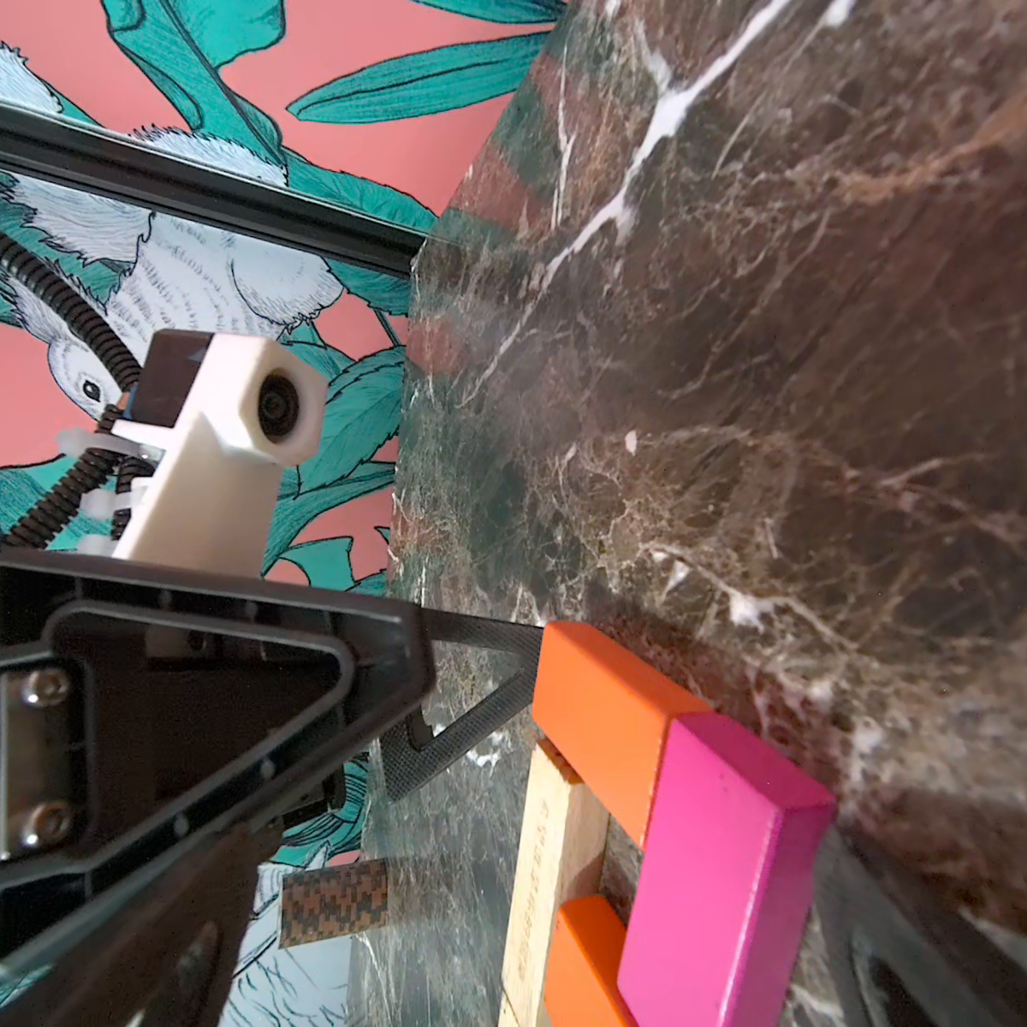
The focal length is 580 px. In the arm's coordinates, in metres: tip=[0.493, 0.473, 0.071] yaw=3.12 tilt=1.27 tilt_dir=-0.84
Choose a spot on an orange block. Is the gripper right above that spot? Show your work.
Orange block: pixel (608, 708)
Where the gripper would land: (694, 842)
Error right in the image ~ -0.027 m
Error up in the image ~ 0.023 m
Image right, in the arm's axes = (cos(yaw), sin(yaw)) = (cos(3.12), sin(3.12)) = (-1.000, 0.022)
Image up, in the arm's axes = (-sin(yaw), cos(yaw)) = (-0.022, -1.000)
Move = error right * image right + error up * image up = -0.027 * (-1.000, 0.022) + 0.023 * (-0.022, -1.000) = (0.026, -0.024) m
Target = tip + move = (0.493, 0.473) + (0.026, -0.024) = (0.519, 0.449) m
Distance to move = sqrt(0.026**2 + (-0.024)**2) = 0.035 m
Lined up (within 0.02 m)? 0.035 >= 0.02, so no
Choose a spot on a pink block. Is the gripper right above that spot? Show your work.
Pink block: pixel (739, 810)
Where the gripper would land: (694, 842)
Error right in the image ~ 0.012 m
Error up in the image ~ 0.006 m
Image right, in the arm's axes = (cos(yaw), sin(yaw)) = (cos(3.12), sin(3.12)) = (-1.000, 0.022)
Image up, in the arm's axes = (-sin(yaw), cos(yaw)) = (-0.022, -1.000)
Move = error right * image right + error up * image up = 0.012 * (-1.000, 0.022) + 0.006 * (-0.022, -1.000) = (-0.012, -0.006) m
Target = tip + move = (0.493, 0.473) + (-0.012, -0.006) = (0.481, 0.467) m
Distance to move = sqrt((-0.012)**2 + (-0.006)**2) = 0.013 m
Lined up (within 0.02 m)? 0.013 < 0.02, so yes
